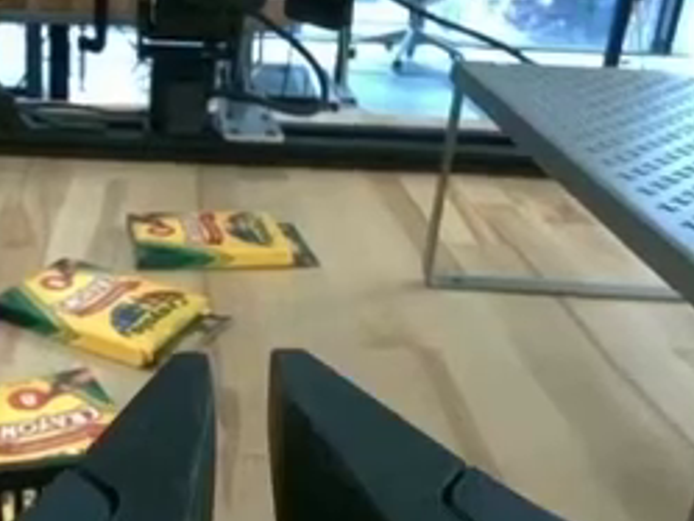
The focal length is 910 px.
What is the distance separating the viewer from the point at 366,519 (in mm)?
73

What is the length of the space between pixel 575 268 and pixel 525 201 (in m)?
0.12

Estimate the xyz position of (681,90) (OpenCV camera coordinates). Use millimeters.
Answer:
(164, -86, 493)

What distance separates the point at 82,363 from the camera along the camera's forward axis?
0.44 m

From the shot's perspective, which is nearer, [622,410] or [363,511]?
[363,511]

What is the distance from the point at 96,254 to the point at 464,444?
10.26 inches

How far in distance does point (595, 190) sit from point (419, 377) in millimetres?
159

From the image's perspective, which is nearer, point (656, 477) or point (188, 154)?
point (656, 477)

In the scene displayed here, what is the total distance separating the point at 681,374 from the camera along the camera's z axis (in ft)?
1.67

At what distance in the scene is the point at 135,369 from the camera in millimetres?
439

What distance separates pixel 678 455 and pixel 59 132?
0.50m

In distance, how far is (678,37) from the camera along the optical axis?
420.5cm

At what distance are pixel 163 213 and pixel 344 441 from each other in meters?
0.56

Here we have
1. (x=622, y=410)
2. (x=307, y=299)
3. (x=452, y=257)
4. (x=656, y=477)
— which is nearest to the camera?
(x=656, y=477)

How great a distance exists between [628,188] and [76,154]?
1.636ft

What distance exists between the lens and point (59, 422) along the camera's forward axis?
1.246 feet

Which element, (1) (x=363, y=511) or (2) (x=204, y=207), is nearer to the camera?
(1) (x=363, y=511)

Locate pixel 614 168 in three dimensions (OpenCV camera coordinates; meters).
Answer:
(0.095, -0.034, 0.355)

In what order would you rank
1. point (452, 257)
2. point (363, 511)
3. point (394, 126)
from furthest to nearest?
point (394, 126) → point (452, 257) → point (363, 511)

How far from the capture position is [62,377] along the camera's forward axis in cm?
41.3

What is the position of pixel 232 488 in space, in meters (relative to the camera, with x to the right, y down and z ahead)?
(-0.047, 0.092, 0.366)

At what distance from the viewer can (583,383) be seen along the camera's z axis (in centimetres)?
48.7

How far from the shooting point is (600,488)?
0.41 meters
